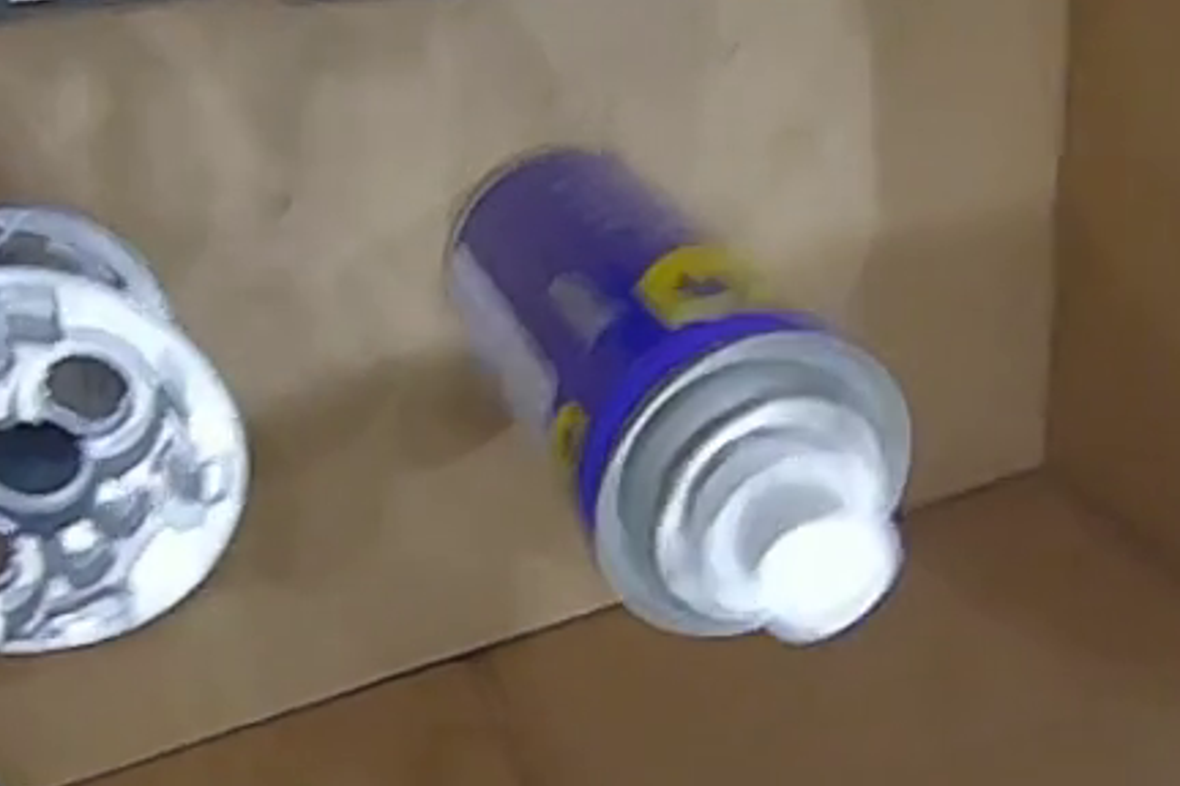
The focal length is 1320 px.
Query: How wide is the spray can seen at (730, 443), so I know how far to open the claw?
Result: 3.9 cm
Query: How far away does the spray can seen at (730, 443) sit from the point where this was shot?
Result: 16.6 cm
